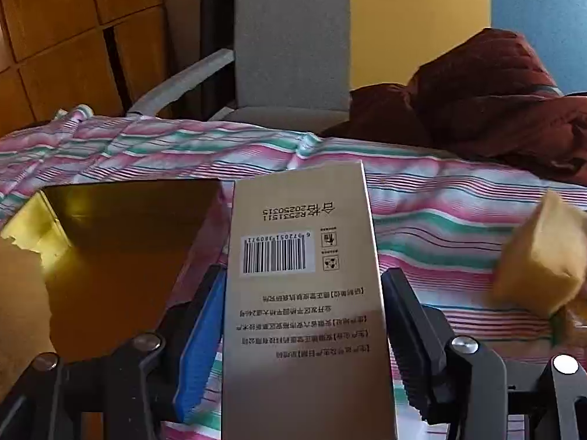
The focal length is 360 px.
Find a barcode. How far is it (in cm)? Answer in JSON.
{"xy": [278, 253], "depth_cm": 11.3}
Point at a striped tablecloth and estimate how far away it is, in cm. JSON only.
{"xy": [452, 213], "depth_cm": 34.8}
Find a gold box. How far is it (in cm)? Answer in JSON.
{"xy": [120, 236], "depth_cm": 36.5}
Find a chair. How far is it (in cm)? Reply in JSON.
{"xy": [417, 14], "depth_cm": 83.5}
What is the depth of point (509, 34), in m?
0.435
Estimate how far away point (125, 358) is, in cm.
6.8
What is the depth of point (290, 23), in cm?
97.1
